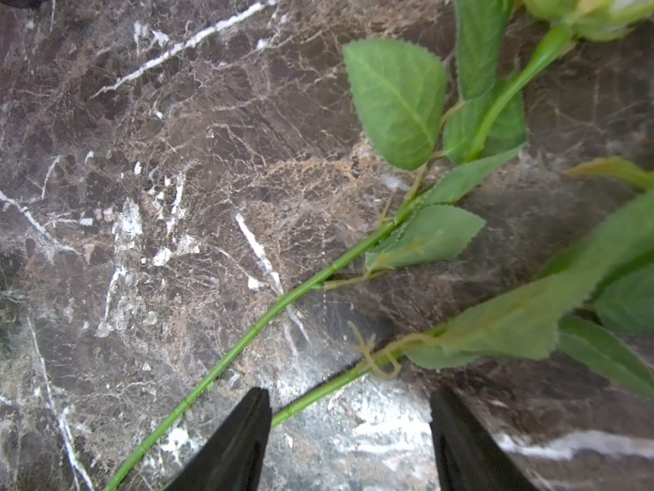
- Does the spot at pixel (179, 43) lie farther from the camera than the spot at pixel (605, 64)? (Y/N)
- Y
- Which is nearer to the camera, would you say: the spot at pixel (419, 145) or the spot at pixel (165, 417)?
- The spot at pixel (419, 145)
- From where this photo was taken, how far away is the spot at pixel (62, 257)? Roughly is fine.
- Around 249 mm
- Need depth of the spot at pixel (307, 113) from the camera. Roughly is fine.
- Around 163 mm
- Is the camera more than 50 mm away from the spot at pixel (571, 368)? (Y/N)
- Y
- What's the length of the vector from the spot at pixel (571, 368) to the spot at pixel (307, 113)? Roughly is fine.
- Around 173 mm
